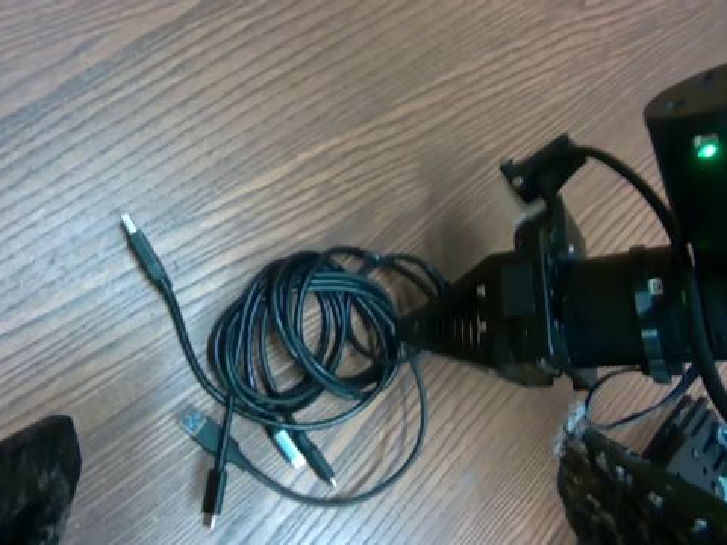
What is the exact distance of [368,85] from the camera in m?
0.364

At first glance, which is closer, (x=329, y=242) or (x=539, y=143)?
(x=329, y=242)

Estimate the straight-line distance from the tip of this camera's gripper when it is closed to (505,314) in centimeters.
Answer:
17.1

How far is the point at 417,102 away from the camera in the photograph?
0.384m

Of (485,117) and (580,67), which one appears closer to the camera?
(485,117)

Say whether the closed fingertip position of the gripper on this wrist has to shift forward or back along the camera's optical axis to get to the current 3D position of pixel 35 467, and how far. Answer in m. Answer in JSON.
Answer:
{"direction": "back", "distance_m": 0.018}

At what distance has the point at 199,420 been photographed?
0.277 metres

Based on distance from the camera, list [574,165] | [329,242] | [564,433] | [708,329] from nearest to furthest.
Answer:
[708,329]
[574,165]
[329,242]
[564,433]

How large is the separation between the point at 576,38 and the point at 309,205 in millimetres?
337

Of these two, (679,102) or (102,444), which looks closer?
(679,102)

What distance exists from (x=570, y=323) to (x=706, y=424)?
1.039 ft

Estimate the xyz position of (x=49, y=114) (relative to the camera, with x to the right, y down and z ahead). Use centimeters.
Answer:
(-17.6, -8.9, 26.1)

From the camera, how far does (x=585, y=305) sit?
0.791 ft

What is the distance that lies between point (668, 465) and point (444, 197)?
0.938ft

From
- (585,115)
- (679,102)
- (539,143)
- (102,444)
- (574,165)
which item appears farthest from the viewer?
(585,115)

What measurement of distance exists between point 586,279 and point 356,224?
0.504 feet

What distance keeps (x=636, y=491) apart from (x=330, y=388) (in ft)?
0.756

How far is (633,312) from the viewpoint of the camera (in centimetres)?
23.0

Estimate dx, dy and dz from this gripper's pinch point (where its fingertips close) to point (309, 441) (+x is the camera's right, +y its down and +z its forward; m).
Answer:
(-0.026, 0.072, 0.210)

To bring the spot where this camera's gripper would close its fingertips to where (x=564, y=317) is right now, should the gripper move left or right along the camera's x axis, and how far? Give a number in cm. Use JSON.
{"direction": "right", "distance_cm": 10.5}

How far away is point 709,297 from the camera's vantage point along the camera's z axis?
8.59 inches

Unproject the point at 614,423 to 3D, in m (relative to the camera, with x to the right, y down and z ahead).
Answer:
(0.212, 0.128, 0.432)

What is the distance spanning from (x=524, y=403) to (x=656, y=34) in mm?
434

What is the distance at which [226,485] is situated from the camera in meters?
0.280

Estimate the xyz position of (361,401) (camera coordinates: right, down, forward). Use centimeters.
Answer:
(-0.2, 8.3, 31.7)

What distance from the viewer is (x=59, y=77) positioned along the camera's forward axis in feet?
0.874

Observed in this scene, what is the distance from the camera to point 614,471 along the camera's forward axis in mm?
82
